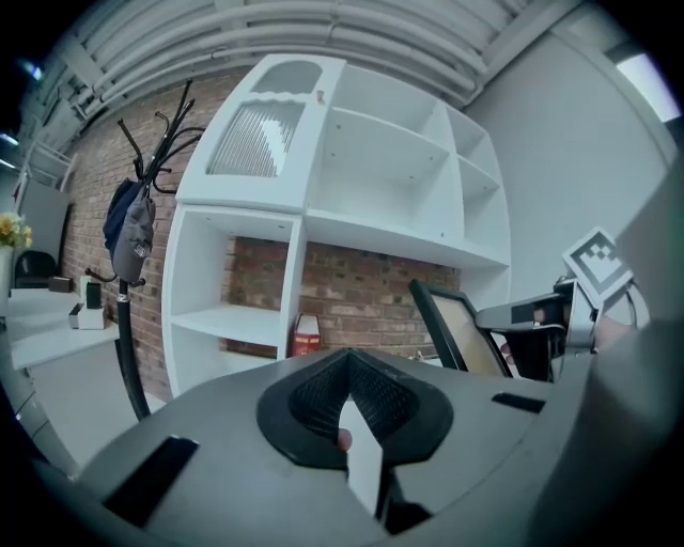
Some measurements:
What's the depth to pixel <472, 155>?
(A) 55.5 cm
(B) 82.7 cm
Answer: (A) 55.5 cm
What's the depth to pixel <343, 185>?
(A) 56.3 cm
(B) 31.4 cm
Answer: (A) 56.3 cm
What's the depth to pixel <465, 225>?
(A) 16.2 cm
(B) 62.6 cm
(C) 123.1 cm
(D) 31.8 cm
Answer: (B) 62.6 cm
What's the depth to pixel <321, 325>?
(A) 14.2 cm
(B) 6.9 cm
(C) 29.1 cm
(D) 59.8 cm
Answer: (D) 59.8 cm
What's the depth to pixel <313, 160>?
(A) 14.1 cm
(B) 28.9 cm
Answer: (B) 28.9 cm
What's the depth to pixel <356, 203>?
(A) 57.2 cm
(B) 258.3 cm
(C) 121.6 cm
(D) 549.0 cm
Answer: (A) 57.2 cm
